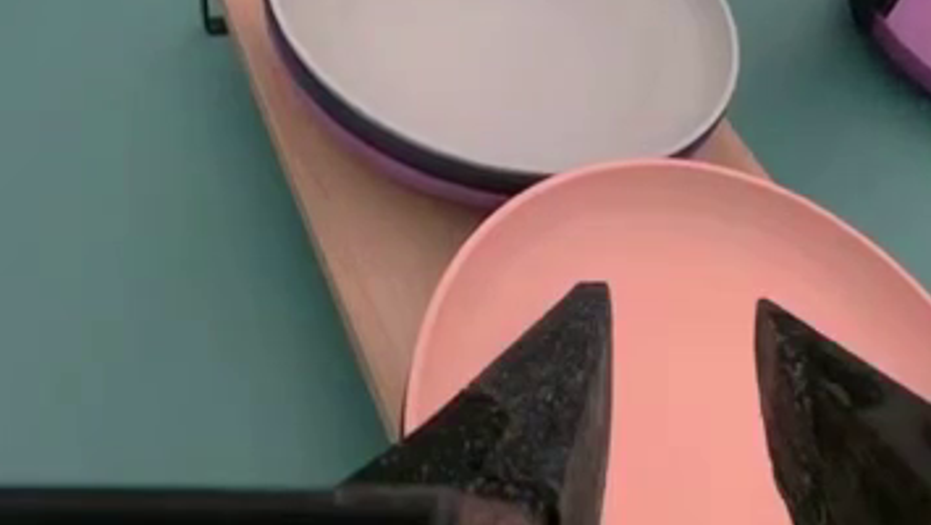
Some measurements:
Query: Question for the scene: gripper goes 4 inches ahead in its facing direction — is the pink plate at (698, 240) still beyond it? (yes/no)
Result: yes
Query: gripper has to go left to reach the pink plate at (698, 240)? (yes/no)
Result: no
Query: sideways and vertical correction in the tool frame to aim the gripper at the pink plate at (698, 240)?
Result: right: 1.0 inches / down: 2.7 inches
